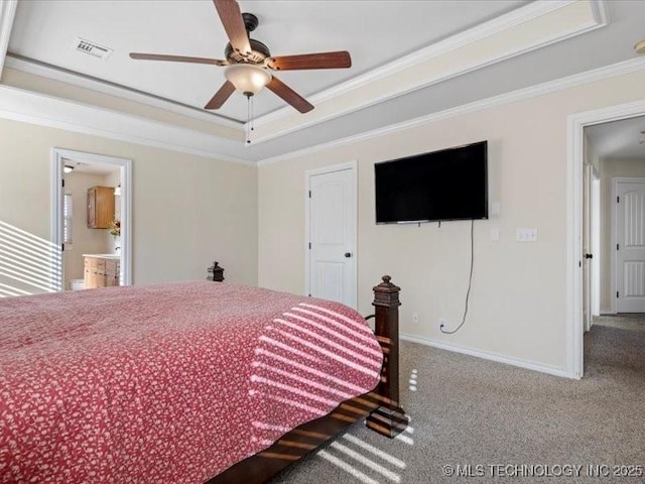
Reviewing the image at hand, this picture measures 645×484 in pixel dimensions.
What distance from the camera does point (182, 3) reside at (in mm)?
2223

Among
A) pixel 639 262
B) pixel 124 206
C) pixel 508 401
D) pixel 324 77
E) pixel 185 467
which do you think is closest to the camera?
pixel 185 467

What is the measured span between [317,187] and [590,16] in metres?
3.15

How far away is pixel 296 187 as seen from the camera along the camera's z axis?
16.3 ft

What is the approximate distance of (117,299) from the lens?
6.49ft

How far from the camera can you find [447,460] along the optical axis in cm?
172

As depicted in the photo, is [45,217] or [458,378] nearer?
[458,378]

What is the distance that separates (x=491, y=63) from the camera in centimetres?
249

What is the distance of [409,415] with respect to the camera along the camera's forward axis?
7.02ft

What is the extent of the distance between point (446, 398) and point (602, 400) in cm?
100

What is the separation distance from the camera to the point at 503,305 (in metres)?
3.11

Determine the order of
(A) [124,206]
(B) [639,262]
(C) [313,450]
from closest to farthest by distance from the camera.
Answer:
(C) [313,450] < (A) [124,206] < (B) [639,262]

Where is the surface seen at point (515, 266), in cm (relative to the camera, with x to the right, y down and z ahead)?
(166, 21, 305)

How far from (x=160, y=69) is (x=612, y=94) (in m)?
3.56

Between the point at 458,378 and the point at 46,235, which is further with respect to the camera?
the point at 46,235

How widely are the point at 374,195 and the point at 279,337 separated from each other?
9.34 feet

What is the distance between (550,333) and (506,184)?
4.21 feet

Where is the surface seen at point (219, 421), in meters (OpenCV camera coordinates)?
(-0.36, 0.62, 1.23)

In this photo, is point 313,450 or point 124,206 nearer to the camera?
point 313,450

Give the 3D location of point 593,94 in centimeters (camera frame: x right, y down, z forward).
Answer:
(204, -111, 268)

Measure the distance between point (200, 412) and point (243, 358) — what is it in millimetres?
227

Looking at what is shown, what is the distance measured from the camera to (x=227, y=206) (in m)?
5.11

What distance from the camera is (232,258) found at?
203 inches
